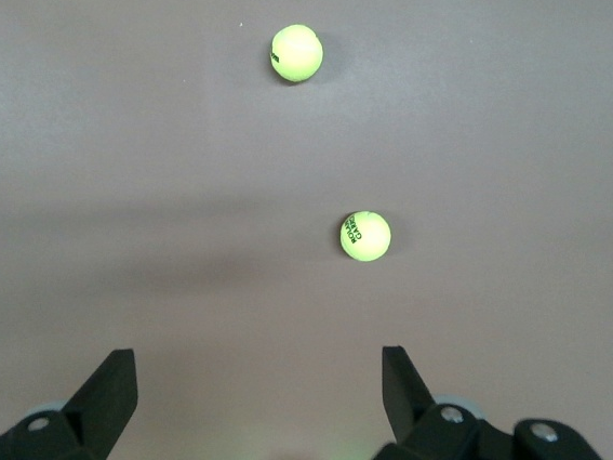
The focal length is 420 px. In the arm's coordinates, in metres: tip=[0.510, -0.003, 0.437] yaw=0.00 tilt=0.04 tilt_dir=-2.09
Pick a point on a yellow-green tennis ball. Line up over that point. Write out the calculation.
Yellow-green tennis ball: pixel (364, 235)
Going straight down, the gripper lands at: (282, 197)
Offset right in the image ≈ 0.109 m
Offset up in the image ≈ -0.044 m
Image right, in the arm's axes = (cos(yaw), sin(yaw)) = (cos(0.00), sin(0.00)) = (1.000, 0.000)
Image up, in the arm's axes = (-sin(yaw), cos(yaw)) = (0.000, 1.000)
Move = offset right × image right + offset up × image up = 0.109 × (1.000, 0.000) + (-0.044) × (0.000, 1.000) = (0.109, -0.044) m
Goal = tip + move = (0.510, -0.003) + (0.109, -0.044) = (0.619, -0.047) m
Distance to move = √(0.109² + (-0.044)²) = 0.118 m
Lined up to begin with (within 0.02 m)? 0.118 ≥ 0.02, so no
